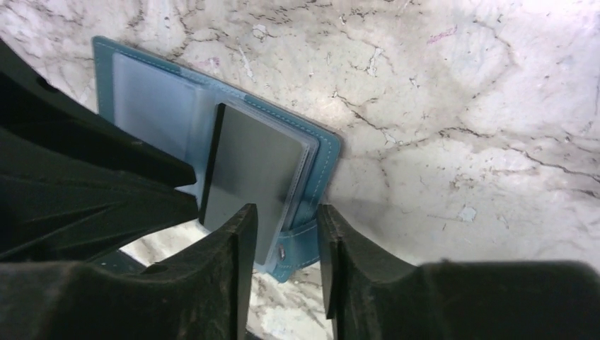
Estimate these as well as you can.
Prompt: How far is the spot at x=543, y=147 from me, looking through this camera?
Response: Somewhere near 117 mm.

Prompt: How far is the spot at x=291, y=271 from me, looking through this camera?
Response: Somewhere near 189 mm.

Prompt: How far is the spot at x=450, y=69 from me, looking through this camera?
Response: Somewhere near 121 mm.

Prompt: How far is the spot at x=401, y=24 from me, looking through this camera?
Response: Somewhere near 123 mm.

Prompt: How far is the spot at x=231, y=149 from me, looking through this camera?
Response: Somewhere near 170 mm.

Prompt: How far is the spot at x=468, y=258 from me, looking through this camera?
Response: Somewhere near 145 mm.

